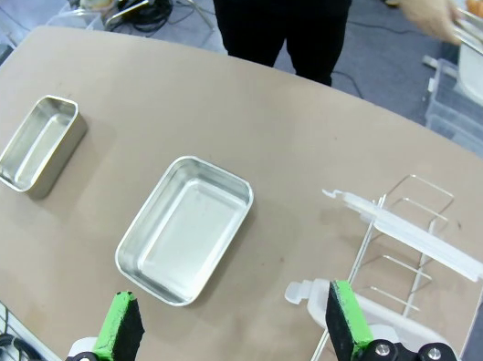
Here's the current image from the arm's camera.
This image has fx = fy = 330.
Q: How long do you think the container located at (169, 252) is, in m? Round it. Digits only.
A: 0.20
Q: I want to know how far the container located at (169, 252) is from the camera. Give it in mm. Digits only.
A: 468
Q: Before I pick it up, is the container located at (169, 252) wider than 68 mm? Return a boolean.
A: true
